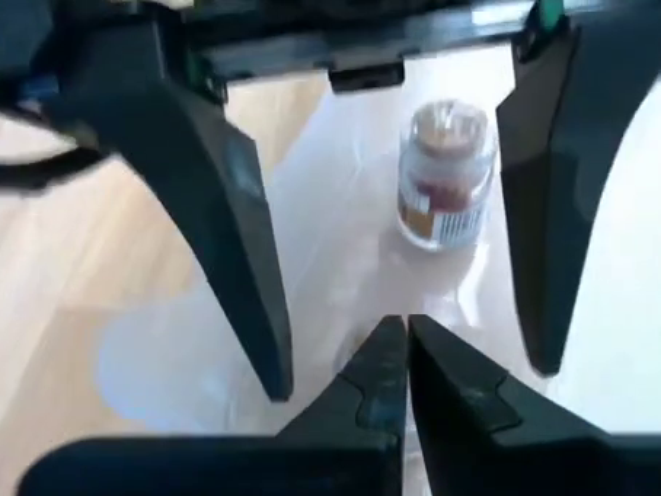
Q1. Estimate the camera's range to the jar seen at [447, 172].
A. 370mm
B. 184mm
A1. B

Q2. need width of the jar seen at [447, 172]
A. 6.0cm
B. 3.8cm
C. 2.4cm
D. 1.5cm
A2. B

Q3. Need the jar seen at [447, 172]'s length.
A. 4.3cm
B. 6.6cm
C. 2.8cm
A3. B

